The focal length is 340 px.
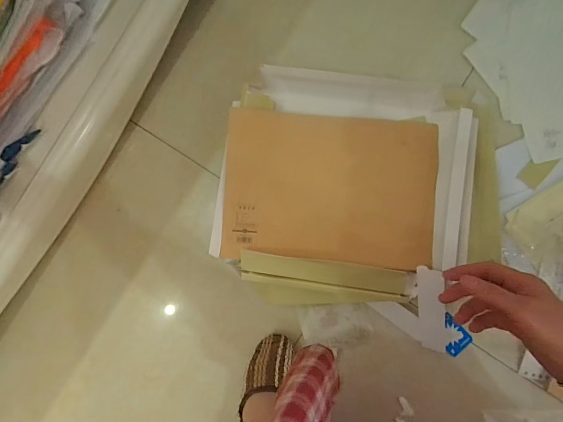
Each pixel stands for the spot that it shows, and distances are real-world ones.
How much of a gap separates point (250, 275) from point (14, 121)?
35.8cm

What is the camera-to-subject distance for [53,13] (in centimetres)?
41.9

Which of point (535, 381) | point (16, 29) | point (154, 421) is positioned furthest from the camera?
point (154, 421)

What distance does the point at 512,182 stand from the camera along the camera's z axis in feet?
1.54

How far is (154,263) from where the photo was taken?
1.847 ft

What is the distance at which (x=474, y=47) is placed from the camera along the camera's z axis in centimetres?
48.5

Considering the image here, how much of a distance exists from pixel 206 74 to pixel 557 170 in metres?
0.54

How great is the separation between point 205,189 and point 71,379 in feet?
1.21

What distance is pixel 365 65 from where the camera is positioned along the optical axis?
0.54 metres

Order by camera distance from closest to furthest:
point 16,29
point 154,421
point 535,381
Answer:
point 16,29, point 535,381, point 154,421

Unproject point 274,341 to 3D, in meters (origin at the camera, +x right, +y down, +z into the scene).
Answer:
(-0.008, 0.189, 0.501)

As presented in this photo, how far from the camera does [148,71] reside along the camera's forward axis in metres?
0.53

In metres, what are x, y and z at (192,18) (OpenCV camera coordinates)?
(-0.141, -0.310, 0.568)

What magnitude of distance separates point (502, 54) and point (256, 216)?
1.387 feet

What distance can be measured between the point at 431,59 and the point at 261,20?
0.895 feet

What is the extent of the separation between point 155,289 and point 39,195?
0.673 feet

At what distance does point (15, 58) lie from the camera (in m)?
0.39

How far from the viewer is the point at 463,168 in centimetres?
39.7

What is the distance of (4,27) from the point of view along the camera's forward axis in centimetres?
36.2

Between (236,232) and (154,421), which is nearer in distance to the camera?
(236,232)

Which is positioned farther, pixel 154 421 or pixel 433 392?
pixel 154 421

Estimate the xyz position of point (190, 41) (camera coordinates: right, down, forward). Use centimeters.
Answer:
(-14.4, -27.3, 56.8)
